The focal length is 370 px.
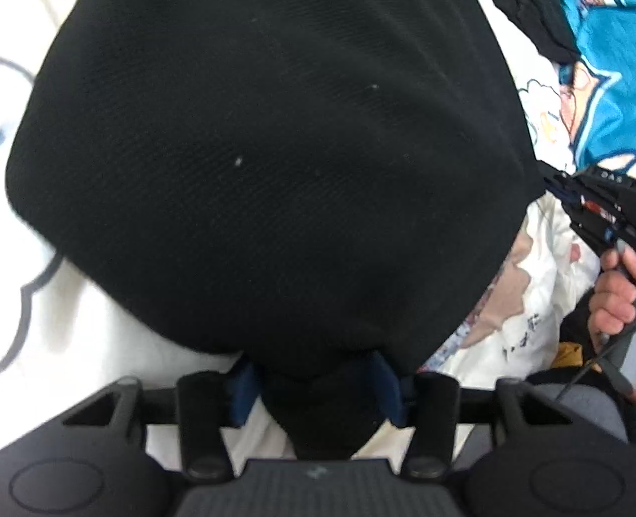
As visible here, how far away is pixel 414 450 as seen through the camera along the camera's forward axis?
0.066 metres

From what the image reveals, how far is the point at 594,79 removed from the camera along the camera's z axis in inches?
15.74

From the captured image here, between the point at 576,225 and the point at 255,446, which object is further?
the point at 576,225

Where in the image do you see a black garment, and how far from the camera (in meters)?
(271, 143), 0.118 meters

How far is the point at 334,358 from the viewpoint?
5.69 inches

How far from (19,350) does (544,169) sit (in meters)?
0.395

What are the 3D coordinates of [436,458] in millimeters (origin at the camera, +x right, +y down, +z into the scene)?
(23, 39, 62)

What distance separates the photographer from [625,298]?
22.0cm

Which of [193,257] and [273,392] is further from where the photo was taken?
[273,392]

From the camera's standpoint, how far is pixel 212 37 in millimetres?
104

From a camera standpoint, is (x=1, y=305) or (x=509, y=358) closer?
(x=1, y=305)

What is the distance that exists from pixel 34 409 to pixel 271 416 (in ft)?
0.318

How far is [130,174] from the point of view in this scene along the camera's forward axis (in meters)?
0.093

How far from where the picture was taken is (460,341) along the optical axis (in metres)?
0.221

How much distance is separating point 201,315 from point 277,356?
1.31 inches

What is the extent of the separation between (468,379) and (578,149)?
1.320 ft

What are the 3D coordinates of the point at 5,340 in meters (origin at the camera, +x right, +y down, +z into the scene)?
(-0.103, 0.026, 0.088)

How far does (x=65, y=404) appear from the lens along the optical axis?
0.099 meters
